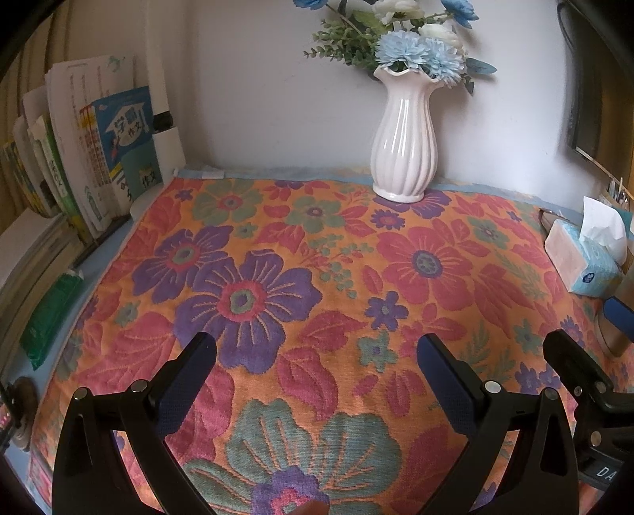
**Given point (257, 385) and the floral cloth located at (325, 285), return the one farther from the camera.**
the floral cloth located at (325, 285)

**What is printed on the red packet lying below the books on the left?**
The packet there is green, not red

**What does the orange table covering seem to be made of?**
Woven fabric

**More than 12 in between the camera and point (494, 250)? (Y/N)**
N

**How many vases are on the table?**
One

